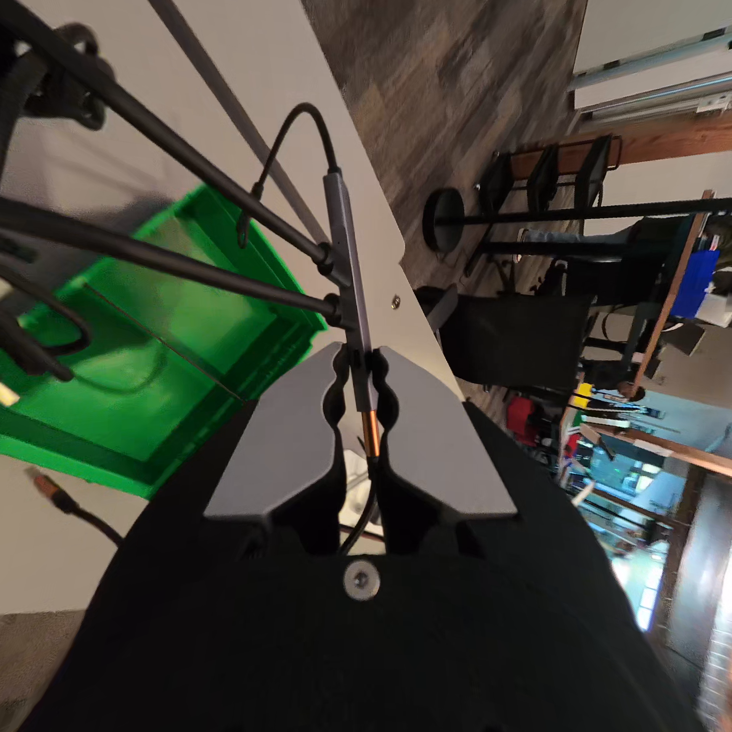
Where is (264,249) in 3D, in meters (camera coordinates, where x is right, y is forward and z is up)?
(-0.113, 0.340, 0.129)

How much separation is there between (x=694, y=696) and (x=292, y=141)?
6.519 meters

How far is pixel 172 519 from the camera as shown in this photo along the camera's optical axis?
6.3 centimetres

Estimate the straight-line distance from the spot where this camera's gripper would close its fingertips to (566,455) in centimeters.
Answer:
545.6

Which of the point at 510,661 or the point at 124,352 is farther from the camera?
the point at 124,352

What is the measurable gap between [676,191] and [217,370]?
541.1 cm

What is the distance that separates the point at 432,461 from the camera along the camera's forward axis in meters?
0.075

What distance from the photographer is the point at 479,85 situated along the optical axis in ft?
6.208

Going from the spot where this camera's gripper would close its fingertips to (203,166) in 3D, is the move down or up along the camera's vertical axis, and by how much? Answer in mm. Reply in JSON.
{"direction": "up", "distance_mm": 48}

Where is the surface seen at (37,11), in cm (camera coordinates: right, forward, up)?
(-26.1, 24.4, 28.2)

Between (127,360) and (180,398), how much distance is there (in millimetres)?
77

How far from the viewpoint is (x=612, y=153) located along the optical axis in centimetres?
184.9

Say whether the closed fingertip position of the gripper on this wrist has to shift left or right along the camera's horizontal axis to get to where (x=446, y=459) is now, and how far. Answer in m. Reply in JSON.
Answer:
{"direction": "right", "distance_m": 0.021}

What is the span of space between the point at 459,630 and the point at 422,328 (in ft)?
2.754

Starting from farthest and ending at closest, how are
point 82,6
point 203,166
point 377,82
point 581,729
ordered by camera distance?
point 377,82, point 82,6, point 203,166, point 581,729

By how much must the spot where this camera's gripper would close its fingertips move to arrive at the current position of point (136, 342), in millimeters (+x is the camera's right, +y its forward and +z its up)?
(-261, 205, 19)

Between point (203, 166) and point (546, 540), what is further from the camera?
point (203, 166)

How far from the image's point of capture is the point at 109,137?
0.958 feet

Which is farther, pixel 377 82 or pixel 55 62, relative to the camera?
pixel 377 82

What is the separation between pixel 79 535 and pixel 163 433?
0.139 meters

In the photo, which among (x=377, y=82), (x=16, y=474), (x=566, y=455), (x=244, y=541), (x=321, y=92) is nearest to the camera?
(x=244, y=541)

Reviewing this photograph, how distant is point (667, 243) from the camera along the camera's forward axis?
1712mm

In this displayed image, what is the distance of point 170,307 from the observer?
1.194 ft

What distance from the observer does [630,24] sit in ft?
8.509

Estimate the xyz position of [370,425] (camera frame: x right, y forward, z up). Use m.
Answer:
(0.002, 0.133, -0.026)

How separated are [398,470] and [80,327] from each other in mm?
332

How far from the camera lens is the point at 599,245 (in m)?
1.911
